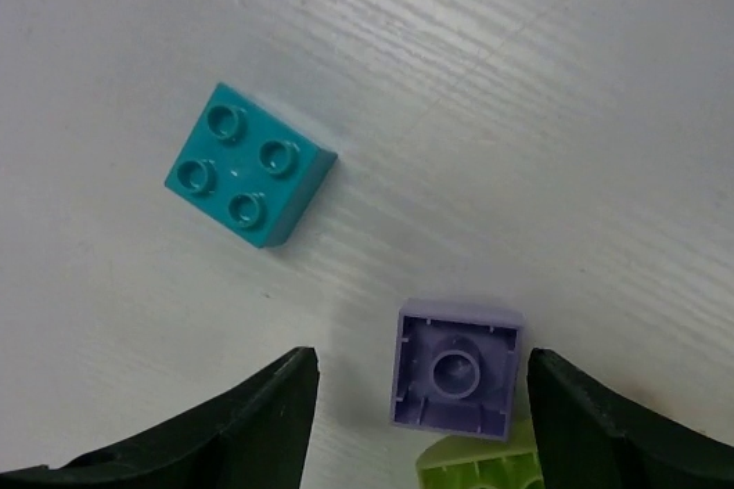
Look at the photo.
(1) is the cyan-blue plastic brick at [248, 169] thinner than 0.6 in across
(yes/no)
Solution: No
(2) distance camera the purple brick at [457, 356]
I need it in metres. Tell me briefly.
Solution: The range from the camera to the purple brick at [457, 356] is 0.141 m.
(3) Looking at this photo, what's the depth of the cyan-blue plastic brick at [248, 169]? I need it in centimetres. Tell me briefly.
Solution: The cyan-blue plastic brick at [248, 169] has a depth from the camera of 14.0 cm.
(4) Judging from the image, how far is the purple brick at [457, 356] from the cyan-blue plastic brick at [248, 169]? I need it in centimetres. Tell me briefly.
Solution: The purple brick at [457, 356] and the cyan-blue plastic brick at [248, 169] are 7.2 cm apart.
